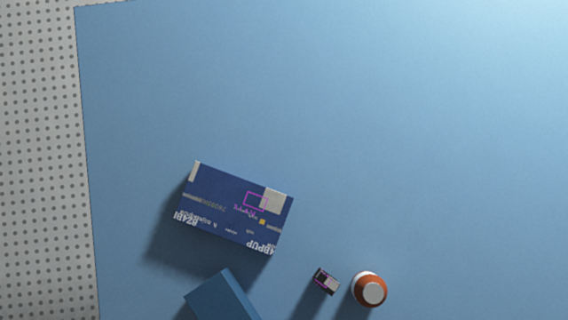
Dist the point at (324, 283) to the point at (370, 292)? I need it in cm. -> 7 cm
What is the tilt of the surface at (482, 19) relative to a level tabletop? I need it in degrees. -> 0°
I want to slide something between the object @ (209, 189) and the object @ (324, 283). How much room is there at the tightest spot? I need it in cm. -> 7 cm
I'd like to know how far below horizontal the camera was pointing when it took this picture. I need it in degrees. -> 84°
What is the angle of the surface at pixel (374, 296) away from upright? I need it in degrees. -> 90°
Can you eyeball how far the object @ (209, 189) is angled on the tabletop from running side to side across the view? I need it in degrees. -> 21°
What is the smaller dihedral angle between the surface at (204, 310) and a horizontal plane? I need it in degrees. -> 0°
